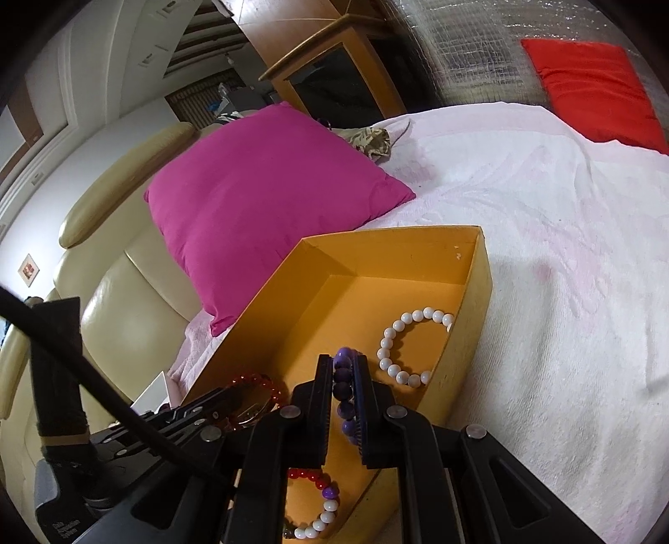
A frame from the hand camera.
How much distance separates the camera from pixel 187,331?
40 centimeters
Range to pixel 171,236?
35 centimeters
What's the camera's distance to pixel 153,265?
40 centimeters
